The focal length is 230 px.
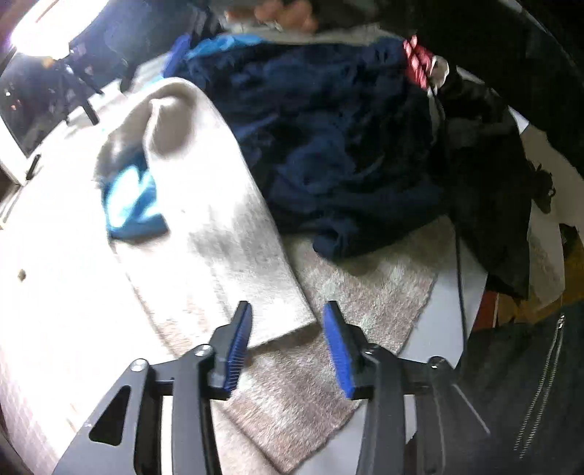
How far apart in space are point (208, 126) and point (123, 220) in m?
0.13

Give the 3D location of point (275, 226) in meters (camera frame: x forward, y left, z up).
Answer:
(0.183, 0.012, 0.017)

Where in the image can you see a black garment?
[485,190]

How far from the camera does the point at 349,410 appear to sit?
0.12 meters

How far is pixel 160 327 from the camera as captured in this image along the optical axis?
13.9cm

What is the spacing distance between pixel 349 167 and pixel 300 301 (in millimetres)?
116

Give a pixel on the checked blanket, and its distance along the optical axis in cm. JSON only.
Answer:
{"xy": [365, 285], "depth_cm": 16.5}

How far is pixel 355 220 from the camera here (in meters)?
0.17

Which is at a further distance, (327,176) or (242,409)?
(327,176)

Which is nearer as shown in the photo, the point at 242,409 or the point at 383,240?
the point at 242,409

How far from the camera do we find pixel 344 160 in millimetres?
180

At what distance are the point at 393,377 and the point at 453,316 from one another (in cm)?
15.0

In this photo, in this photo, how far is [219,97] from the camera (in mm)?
224

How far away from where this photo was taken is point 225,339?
8.7 cm

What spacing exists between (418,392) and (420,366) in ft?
0.04

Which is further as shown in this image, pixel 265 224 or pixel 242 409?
pixel 265 224

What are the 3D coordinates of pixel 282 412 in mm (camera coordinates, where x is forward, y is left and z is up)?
(121, 5, -110)

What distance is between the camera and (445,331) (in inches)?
6.00

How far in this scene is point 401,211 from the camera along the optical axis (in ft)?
0.55
